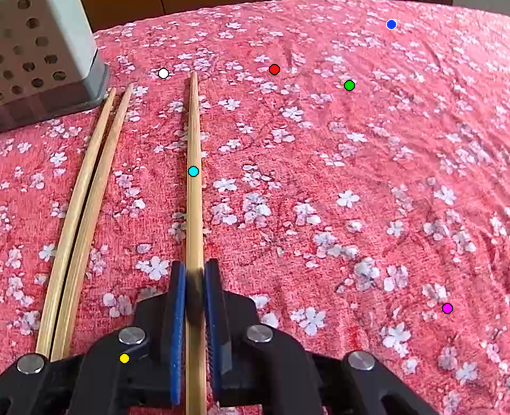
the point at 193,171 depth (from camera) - 16.1 centimeters
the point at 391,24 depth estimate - 26.8 centimeters
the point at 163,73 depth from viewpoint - 22.1 centimeters
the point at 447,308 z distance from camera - 11.9 centimeters
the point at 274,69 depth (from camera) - 21.7 centimeters
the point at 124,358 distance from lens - 6.4 centimeters
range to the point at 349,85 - 20.6 centimeters
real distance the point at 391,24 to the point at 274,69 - 15.7 centimeters
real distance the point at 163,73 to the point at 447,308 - 22.9 centimeters
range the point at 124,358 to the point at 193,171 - 11.0 centimeters
